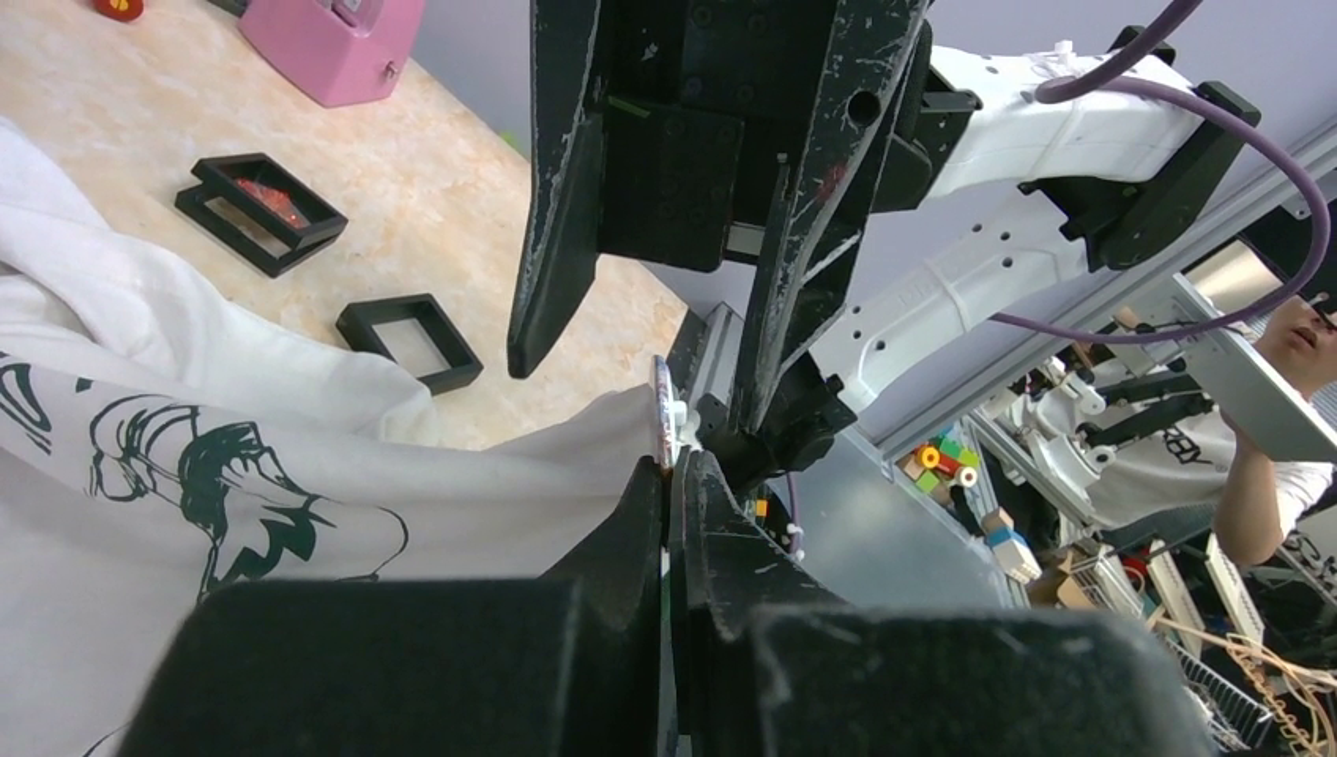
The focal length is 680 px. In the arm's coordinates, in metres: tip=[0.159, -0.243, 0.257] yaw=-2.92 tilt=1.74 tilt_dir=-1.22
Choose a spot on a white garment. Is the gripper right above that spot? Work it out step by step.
White garment: pixel (215, 464)
Spot straight below the gripper: below the picture
Gap right in the picture: about -0.087 m
Gap up in the picture: about 0.041 m
Picture right, in the arm's axes = (cos(yaw), sin(yaw)) = (cos(-2.92), sin(-2.92)) = (-0.976, -0.220)
Picture up, in the arm's axes = (-sin(yaw), cos(yaw)) = (0.220, -0.976)
Move = gap right * picture right + gap up * picture up = -0.087 * (-0.976, -0.220) + 0.041 * (0.220, -0.976) = (0.094, -0.021) m
Target = tip + move = (0.159, -0.243) + (0.094, -0.021) = (0.253, -0.264) m
Distance to move = sqrt(0.094^2 + (-0.021)^2) = 0.096 m
Lined up (within 0.02 m)? 0.096 >= 0.02, so no
